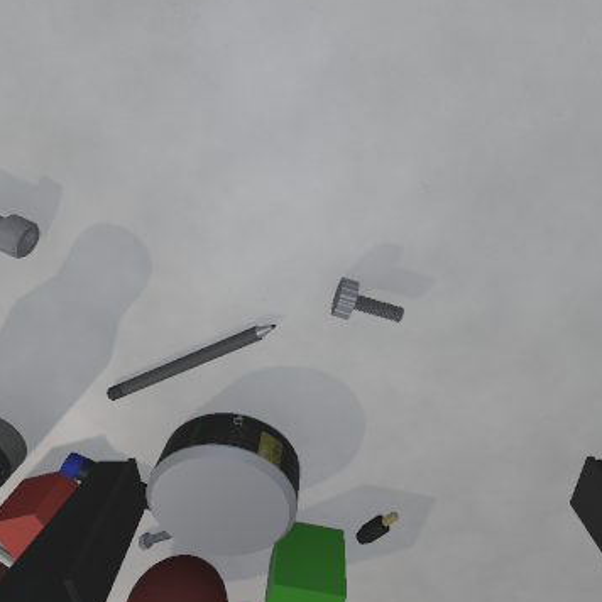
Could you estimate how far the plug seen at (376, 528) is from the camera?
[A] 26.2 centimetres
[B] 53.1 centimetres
[A]

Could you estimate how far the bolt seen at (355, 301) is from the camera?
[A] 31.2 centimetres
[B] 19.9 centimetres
[B]

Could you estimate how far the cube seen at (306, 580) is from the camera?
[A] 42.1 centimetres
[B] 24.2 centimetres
[B]

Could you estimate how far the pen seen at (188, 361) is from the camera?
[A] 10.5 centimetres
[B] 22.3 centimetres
[B]

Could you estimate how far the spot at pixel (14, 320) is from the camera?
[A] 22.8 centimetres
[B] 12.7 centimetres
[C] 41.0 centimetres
[A]

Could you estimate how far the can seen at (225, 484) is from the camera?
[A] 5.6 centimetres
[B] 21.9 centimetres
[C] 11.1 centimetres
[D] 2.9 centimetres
[B]

